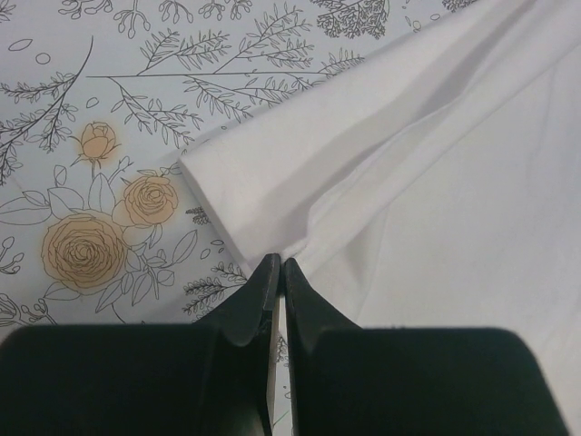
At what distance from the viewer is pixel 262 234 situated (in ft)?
0.641

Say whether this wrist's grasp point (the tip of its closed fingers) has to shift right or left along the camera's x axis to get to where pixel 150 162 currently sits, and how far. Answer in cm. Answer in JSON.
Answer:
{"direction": "left", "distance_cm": 6.9}

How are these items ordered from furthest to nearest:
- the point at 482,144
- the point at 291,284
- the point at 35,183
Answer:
the point at 482,144 → the point at 35,183 → the point at 291,284

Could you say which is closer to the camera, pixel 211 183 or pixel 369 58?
pixel 211 183

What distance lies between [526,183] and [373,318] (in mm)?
150

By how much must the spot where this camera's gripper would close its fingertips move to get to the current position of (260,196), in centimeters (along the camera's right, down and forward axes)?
(-1.1, -3.1, 4.6)

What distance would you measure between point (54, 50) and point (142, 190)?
0.269 ft

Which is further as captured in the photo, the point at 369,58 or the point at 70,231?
the point at 369,58

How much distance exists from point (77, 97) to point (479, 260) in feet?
0.856

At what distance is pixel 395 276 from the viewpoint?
0.222 m

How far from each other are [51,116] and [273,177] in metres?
0.116

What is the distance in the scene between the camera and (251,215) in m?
0.194

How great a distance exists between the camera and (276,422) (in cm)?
19.8

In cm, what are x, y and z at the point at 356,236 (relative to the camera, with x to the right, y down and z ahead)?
(4.4, 0.9, 21.4)

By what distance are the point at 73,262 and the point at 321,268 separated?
131mm

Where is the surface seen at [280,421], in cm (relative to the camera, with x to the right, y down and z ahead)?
(-0.1, 11.4, 20.1)

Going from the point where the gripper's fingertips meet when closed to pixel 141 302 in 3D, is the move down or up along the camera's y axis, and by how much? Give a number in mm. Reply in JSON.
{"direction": "down", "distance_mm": 24}

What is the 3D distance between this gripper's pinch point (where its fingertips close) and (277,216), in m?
0.053

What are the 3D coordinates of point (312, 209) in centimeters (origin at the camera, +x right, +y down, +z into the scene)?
(1.6, -0.7, 19.5)

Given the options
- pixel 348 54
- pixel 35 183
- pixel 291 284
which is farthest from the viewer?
pixel 348 54

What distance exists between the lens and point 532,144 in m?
0.254

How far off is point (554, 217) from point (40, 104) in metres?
0.334

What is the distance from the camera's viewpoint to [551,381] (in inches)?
9.92

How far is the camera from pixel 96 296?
17.9cm

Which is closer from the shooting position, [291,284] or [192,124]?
[291,284]

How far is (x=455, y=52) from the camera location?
23.2cm

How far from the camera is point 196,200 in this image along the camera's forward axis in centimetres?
19.3
